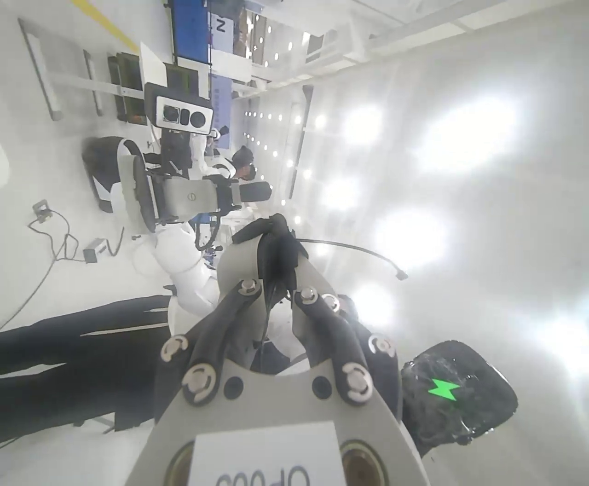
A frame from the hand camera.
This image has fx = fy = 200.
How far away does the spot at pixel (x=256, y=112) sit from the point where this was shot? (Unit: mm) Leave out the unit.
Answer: 7063
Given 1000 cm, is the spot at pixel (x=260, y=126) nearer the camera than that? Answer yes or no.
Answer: Yes.
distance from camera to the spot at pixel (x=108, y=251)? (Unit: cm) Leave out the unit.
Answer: 207
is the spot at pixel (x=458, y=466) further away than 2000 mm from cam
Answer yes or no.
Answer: Yes.
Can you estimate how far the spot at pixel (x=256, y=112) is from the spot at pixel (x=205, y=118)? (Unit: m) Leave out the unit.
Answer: 8.11
